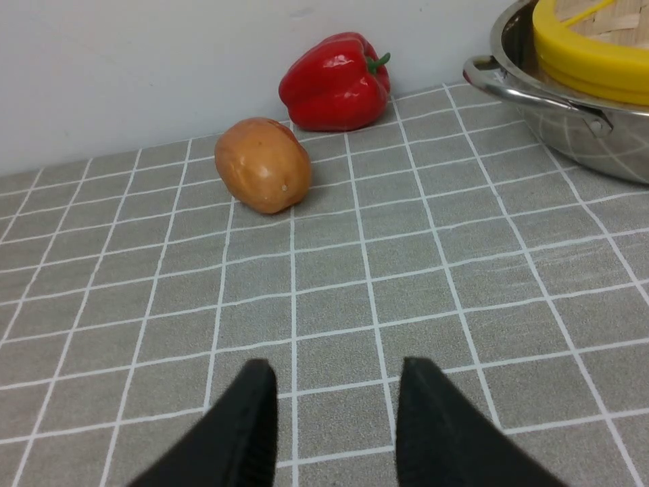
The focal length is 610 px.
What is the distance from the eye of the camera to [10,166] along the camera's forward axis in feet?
1.822

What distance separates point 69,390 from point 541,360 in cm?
24.6

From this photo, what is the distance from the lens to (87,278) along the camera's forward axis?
410mm

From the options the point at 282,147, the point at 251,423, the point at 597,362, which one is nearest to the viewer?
the point at 251,423

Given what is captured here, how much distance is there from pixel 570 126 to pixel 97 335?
0.990ft

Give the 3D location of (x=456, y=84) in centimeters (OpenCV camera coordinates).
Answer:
(11.4, -13.8, 53.1)

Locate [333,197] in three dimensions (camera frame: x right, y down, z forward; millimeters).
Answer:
(6, -33, 432)

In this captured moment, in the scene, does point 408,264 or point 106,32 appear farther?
point 106,32

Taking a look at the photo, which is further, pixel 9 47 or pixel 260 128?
pixel 9 47

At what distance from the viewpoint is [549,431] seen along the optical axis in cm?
26.2

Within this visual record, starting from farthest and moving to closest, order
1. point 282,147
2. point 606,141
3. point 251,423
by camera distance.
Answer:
point 282,147, point 606,141, point 251,423

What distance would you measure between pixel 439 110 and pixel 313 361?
0.269 m

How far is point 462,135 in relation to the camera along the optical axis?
46.3 cm

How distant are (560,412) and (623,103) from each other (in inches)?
7.11

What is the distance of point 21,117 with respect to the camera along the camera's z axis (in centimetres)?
52.7

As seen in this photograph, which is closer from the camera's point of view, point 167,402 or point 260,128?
point 167,402

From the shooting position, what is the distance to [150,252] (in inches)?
16.55

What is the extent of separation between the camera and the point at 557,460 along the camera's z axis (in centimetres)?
25.2

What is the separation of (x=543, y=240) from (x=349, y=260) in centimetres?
11.5

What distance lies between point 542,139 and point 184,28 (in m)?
0.291

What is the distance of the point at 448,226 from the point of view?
383 millimetres

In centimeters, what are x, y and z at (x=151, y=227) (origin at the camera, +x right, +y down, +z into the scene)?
(-12.6, -1.2, 44.5)

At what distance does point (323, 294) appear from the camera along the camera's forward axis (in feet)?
1.160
